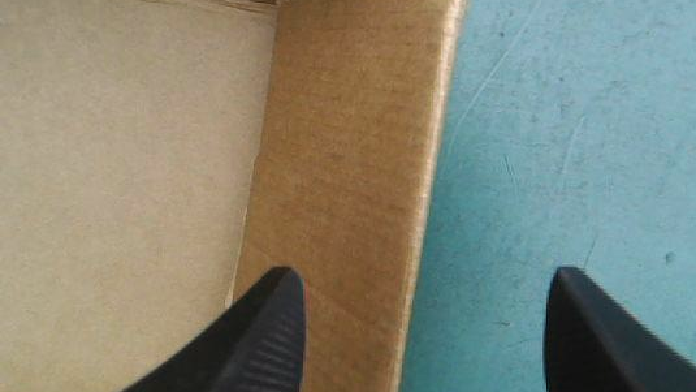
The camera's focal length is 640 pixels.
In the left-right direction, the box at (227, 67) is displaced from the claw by 7.6 centimetres to the left.
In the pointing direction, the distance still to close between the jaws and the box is 14.6 centimetres.
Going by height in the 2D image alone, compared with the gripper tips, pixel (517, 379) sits lower.
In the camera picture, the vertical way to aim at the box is up.
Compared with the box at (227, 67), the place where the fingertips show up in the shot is lower.
